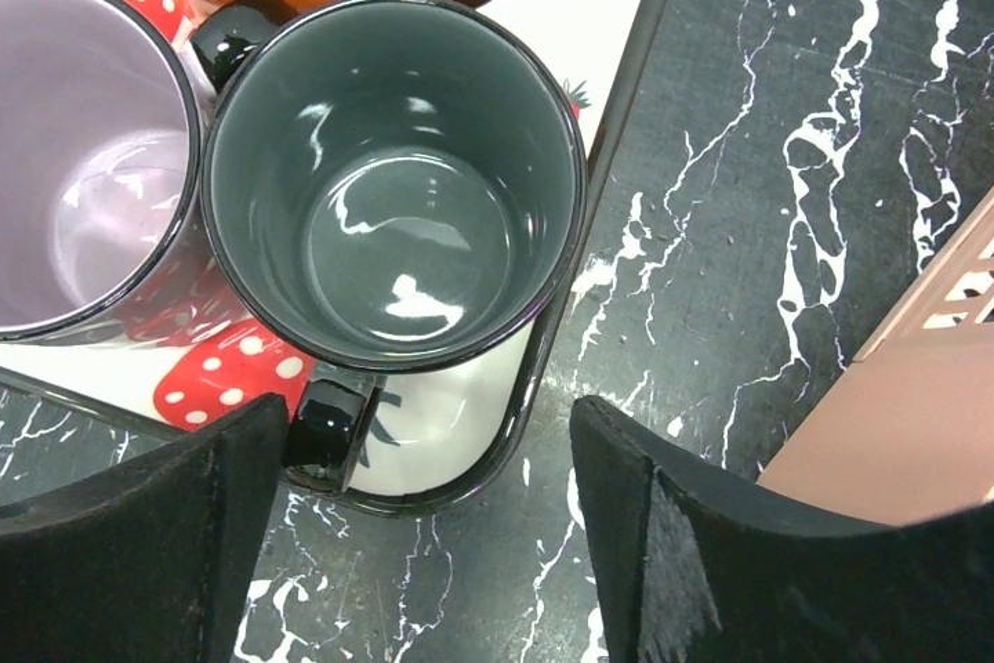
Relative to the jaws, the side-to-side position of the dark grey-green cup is 8 mm left.
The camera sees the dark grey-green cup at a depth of 164 mm.
